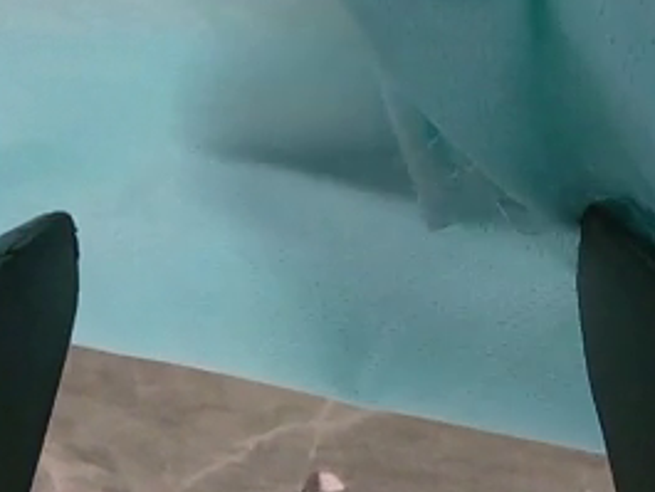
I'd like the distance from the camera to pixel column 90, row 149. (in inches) 7.3 inches
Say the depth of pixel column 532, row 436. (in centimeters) 17.7 centimeters
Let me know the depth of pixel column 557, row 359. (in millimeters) 165 millimeters
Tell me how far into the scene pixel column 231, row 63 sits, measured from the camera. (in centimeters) 15.8 centimeters
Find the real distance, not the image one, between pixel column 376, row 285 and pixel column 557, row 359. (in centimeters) 3.4 centimeters
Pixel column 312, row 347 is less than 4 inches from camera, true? nope
